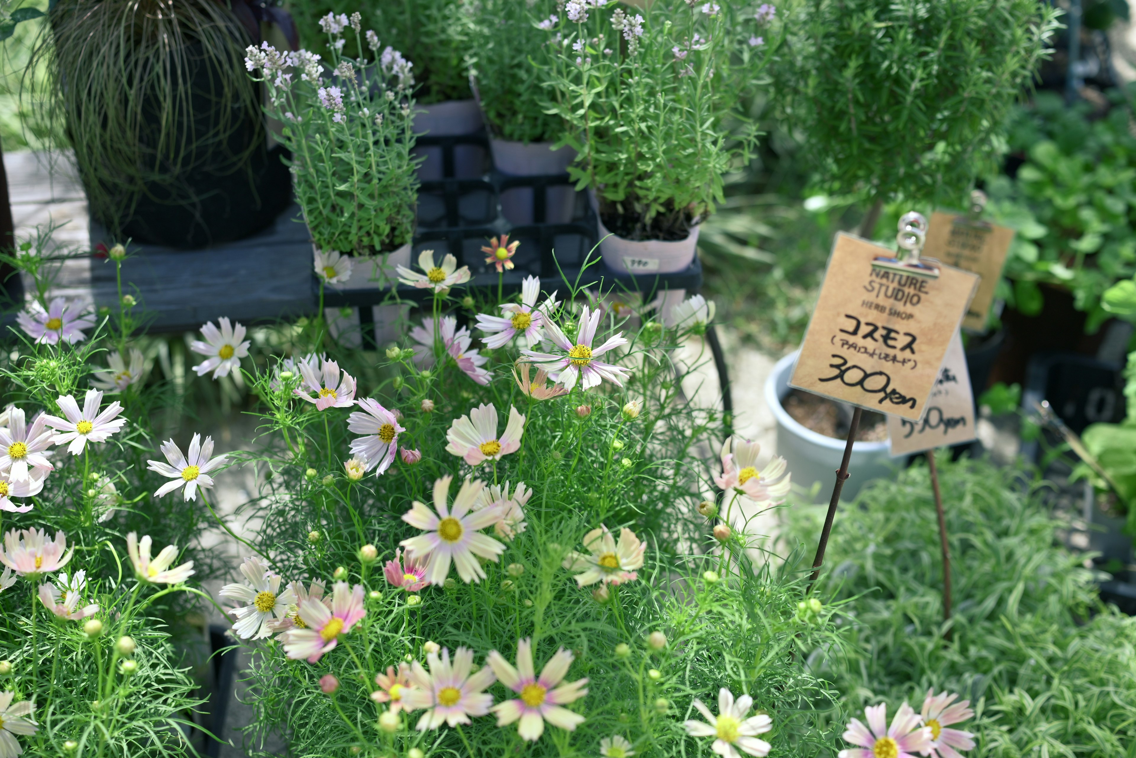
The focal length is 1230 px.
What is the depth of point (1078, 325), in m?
1.418
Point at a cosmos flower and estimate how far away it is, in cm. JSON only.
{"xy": [579, 355], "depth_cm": 74.2}
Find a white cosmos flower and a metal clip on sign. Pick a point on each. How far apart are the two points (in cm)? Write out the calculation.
White cosmos flower: pixel (452, 533), depth ≈ 66.7 cm
Metal clip on sign: pixel (911, 245), depth ≈ 87.8 cm
Offset across the image ≈ 35.5 cm
Depth offset = 87.8 - 66.7 = 21.1 cm
Total distance = √(offset across the image² + depth offset²) = √(35.5² + 21.1²) = 41.3 cm
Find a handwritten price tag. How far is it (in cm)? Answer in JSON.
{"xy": [880, 331], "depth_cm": 86.2}
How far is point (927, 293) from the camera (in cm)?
86.5
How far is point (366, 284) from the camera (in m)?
0.895
